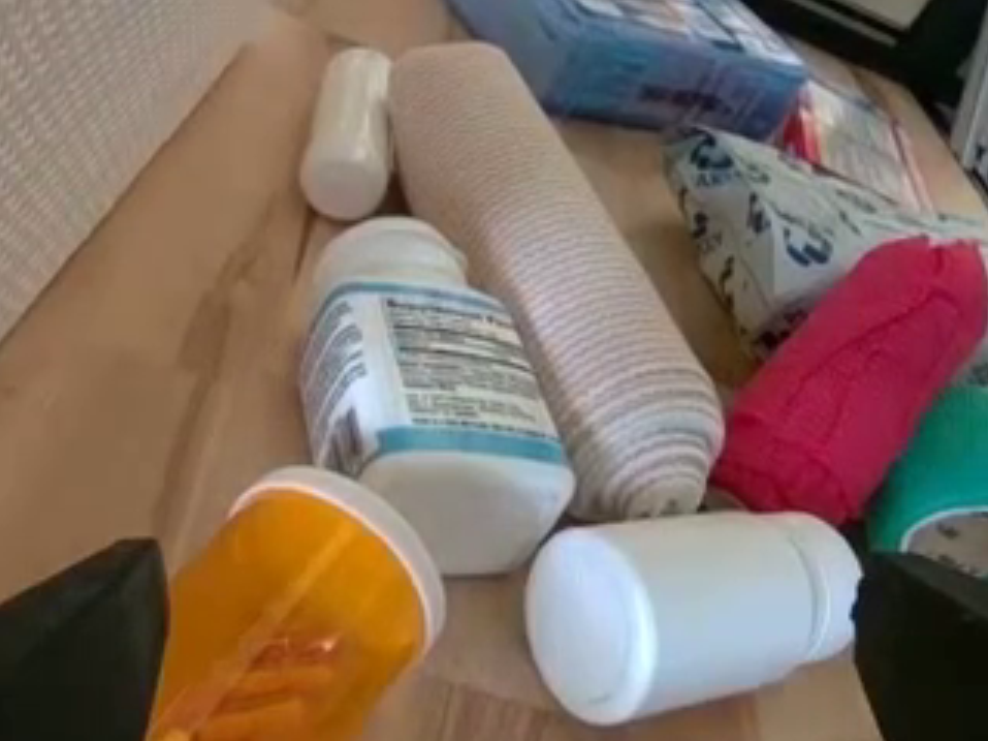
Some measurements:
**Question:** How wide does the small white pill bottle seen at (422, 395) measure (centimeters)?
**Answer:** 5.5

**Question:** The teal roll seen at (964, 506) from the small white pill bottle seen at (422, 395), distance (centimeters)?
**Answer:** 16.0

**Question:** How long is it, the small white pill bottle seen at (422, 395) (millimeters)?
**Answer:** 90

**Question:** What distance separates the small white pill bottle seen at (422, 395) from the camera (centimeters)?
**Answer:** 21.6

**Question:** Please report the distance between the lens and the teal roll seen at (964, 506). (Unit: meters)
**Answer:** 0.271

